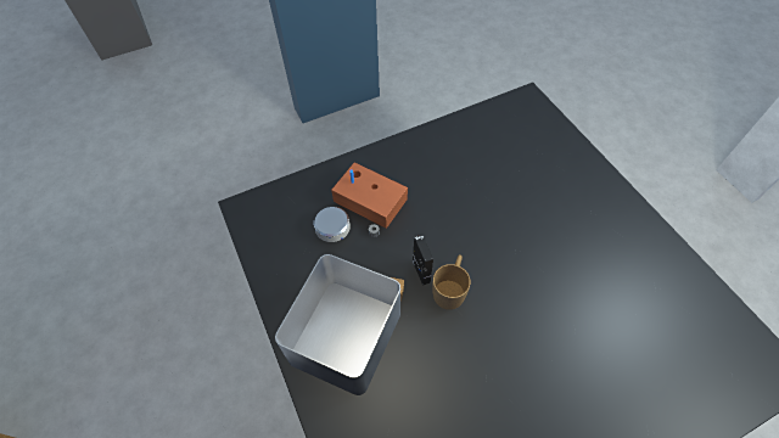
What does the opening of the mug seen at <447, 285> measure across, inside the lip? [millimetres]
74

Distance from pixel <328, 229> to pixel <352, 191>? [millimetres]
114

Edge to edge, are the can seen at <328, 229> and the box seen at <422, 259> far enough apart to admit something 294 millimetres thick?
No.

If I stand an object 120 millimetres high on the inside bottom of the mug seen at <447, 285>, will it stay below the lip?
No.

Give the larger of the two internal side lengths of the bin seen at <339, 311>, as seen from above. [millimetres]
202

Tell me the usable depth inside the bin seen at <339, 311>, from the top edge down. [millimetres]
131

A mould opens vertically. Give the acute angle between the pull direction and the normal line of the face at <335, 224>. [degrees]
0

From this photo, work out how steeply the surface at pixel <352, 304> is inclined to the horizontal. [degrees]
0

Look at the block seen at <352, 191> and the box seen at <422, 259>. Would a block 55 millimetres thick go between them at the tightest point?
Yes.

